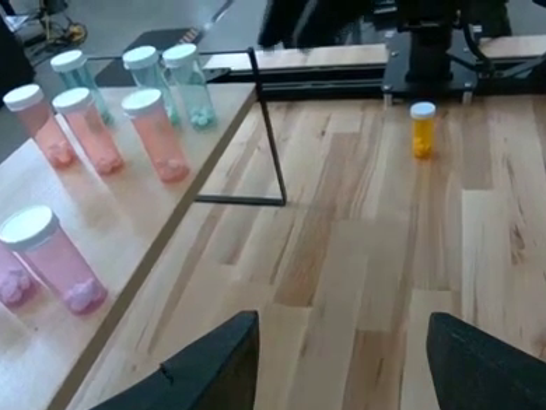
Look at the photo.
(1) Ignoring the half of the frame that the white cap at <32, 224> is missing from, which half remains to look at, left or right?
Solution: left
(2) Would you agree or disagree that, from the camera's view, the white cap at <32, 224> is not on the gripper's left?
Solution: disagree
